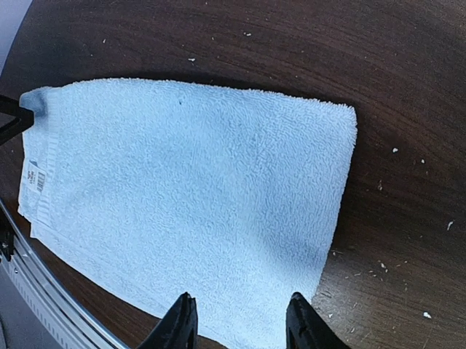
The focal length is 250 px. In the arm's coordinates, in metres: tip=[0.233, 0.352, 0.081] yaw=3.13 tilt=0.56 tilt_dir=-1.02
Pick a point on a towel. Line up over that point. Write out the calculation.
Towel: at (169, 188)
Spot straight below the gripper: (267, 266)
Offset right in the picture: about -0.067 m
Offset up in the picture: about 0.048 m
Picture right, in the arm's axes = (cos(yaw), sin(yaw)) = (cos(3.13), sin(3.13)) = (-1.000, 0.012)
Picture up, in the arm's axes = (-sin(yaw), cos(yaw)) = (-0.012, -1.000)
Move = offset right * picture right + offset up * picture up = -0.067 * (-1.000, 0.012) + 0.048 * (-0.012, -1.000) = (0.066, -0.049) m
New position = tip + move = (0.233, 0.352) + (0.066, -0.049) = (0.299, 0.303) m
Length of the move = sqrt(0.066^2 + (-0.049)^2) = 0.082 m
Lined up to begin with (within 0.02 m)? 0.082 >= 0.02, so no
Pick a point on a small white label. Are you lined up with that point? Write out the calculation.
Small white label: at (36, 176)
Spot straight below the gripper: (267, 266)
Offset right in the picture: about -0.262 m
Offset up in the picture: about 0.061 m
Picture right, in the arm's axes = (cos(yaw), sin(yaw)) = (cos(3.13), sin(3.13)) = (-1.000, 0.012)
Picture up, in the arm's axes = (-sin(yaw), cos(yaw)) = (-0.012, -1.000)
Move = offset right * picture right + offset up * picture up = -0.262 * (-1.000, 0.012) + 0.061 * (-0.012, -1.000) = (0.261, -0.064) m
New position = tip + move = (0.233, 0.352) + (0.261, -0.064) = (0.494, 0.288) m
Length of the move = sqrt(0.261^2 + (-0.064)^2) = 0.269 m
Lined up (within 0.02 m)? 0.269 >= 0.02, so no
